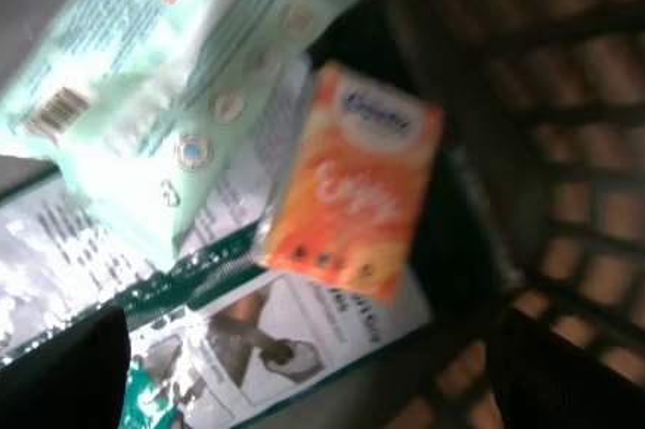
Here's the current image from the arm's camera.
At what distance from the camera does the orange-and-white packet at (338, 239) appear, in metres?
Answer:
0.161
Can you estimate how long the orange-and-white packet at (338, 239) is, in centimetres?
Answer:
7.2
